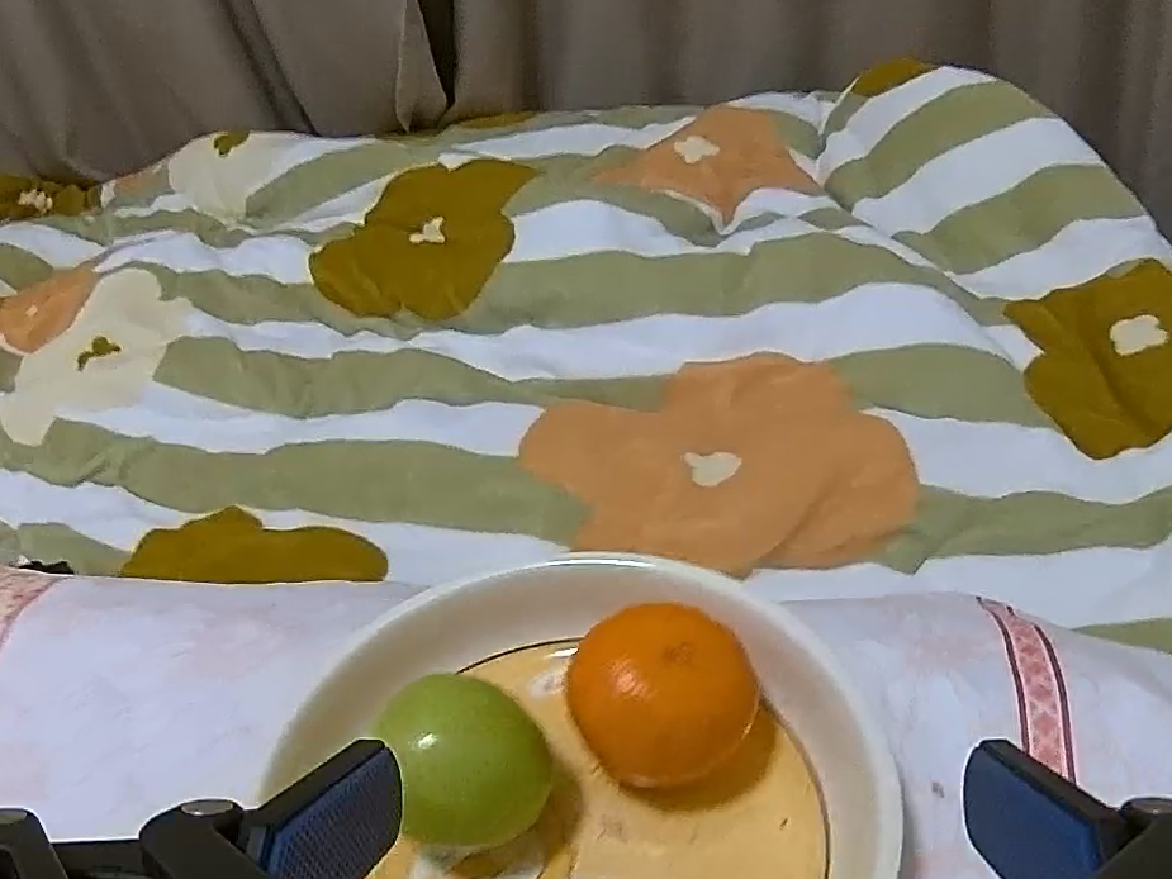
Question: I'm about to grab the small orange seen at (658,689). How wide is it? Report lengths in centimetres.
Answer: 5.4 centimetres or so.

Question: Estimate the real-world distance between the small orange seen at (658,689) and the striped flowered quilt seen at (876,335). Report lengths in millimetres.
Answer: 511 millimetres

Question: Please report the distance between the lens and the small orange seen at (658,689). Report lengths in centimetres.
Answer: About 27.3 centimetres from the camera.

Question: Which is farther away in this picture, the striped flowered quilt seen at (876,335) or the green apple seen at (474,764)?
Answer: the striped flowered quilt

